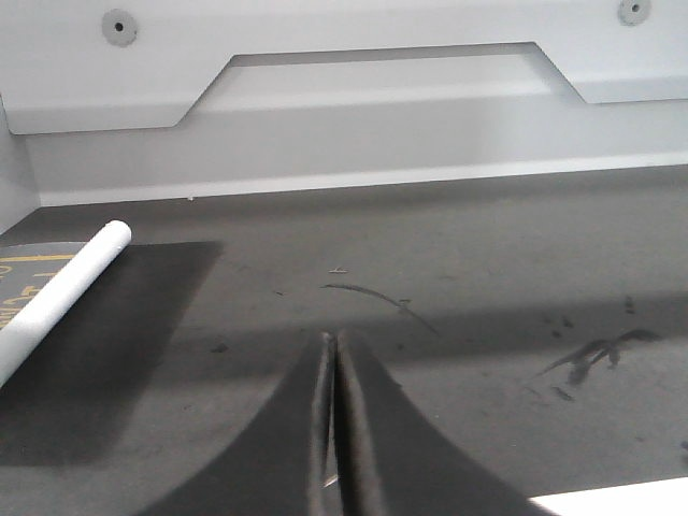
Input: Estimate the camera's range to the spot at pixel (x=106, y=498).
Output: 33 cm
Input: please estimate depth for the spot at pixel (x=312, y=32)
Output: 87 cm
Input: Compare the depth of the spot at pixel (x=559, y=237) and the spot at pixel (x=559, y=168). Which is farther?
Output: the spot at pixel (x=559, y=168)
